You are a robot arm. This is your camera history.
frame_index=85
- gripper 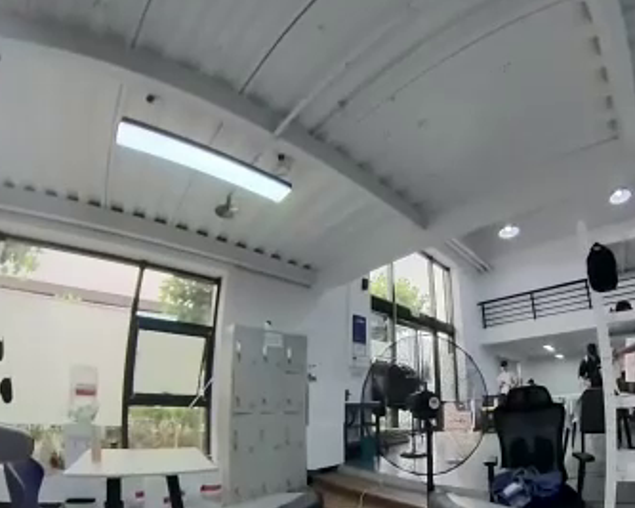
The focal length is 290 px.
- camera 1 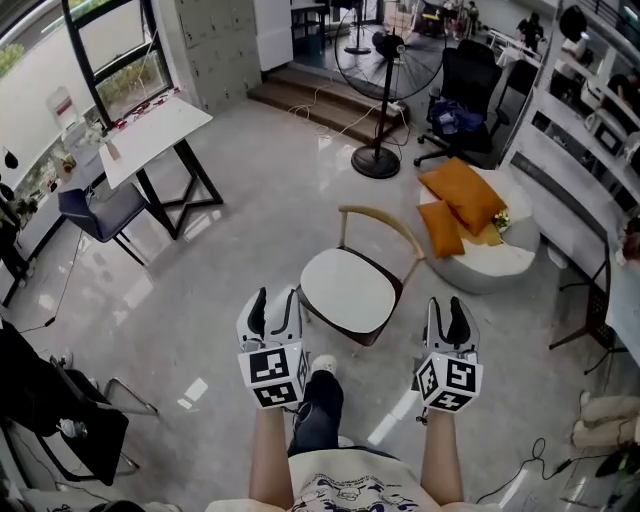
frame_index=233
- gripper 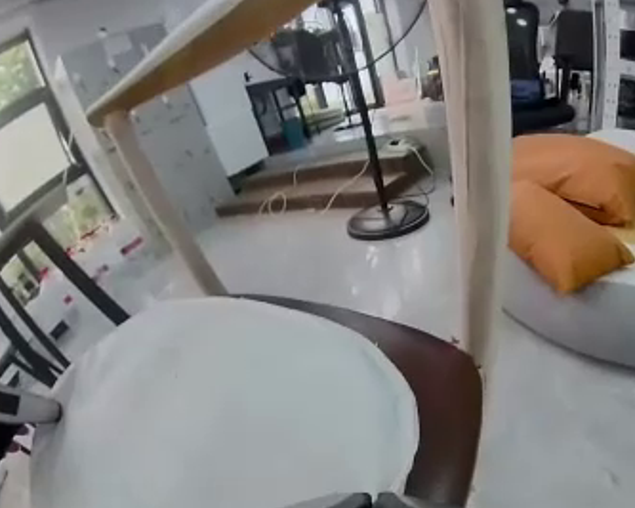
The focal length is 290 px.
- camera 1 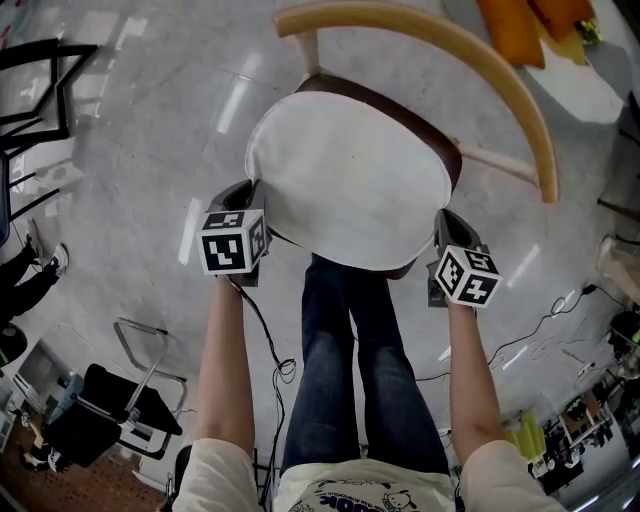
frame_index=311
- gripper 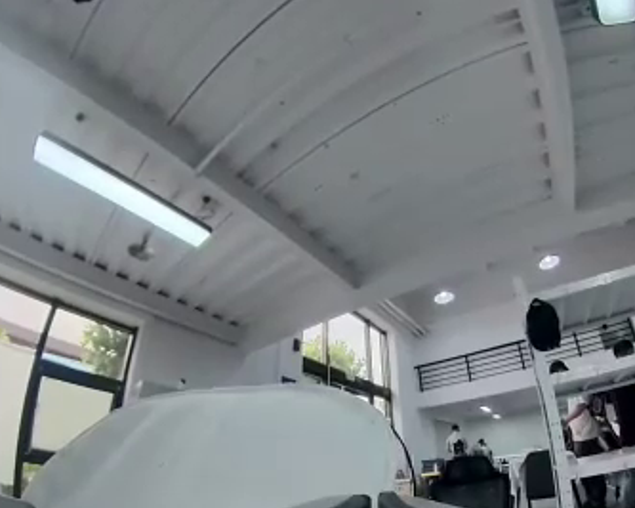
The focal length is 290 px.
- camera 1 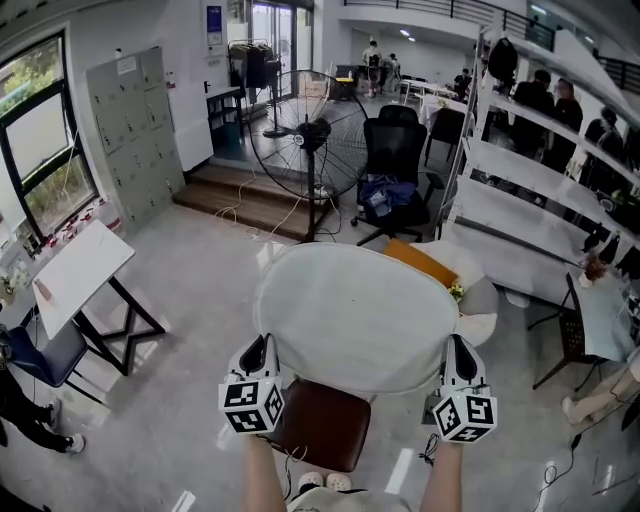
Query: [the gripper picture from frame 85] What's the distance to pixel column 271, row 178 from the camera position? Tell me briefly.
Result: That's 220 cm.
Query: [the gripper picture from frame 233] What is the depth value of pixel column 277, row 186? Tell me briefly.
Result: Depth: 265 cm.
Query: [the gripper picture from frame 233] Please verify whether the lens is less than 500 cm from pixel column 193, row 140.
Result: Yes
